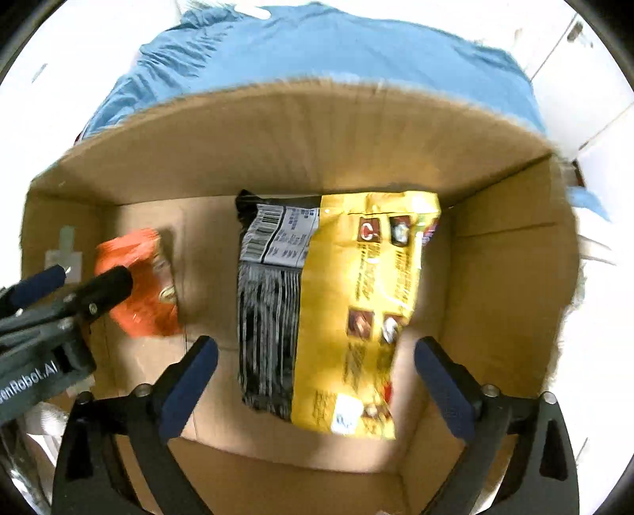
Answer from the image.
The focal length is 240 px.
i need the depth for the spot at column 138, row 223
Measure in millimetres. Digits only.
152
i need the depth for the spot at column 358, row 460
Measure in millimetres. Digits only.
143
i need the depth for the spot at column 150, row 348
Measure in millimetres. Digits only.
151
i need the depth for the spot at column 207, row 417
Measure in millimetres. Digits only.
151
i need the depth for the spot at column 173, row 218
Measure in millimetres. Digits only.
152
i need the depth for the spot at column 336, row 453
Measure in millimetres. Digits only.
144
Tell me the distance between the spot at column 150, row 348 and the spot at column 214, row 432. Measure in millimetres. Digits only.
84
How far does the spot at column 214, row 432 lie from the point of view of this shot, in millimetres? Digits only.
150
